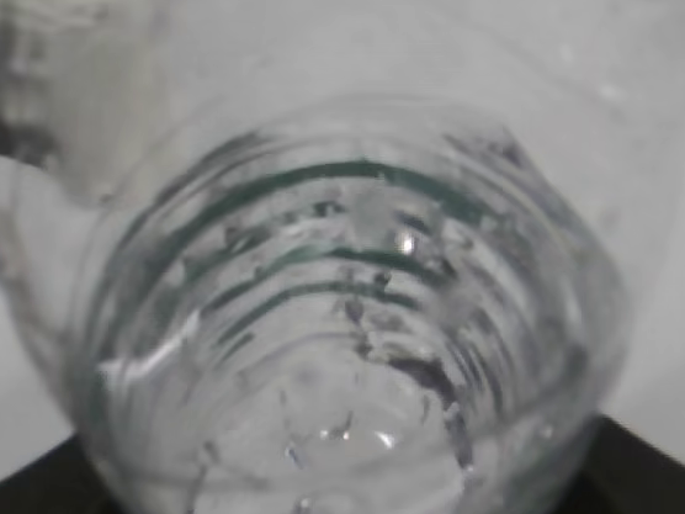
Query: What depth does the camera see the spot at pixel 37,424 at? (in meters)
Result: 0.292 meters.
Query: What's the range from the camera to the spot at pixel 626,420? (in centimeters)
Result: 26.9 centimeters.
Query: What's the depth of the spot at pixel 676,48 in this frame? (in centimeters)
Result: 41.5 centimeters.
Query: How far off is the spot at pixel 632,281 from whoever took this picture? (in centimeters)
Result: 30.7 centimeters.
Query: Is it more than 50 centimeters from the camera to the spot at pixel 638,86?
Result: No.
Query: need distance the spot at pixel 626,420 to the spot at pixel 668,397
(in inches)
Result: 0.9 inches.
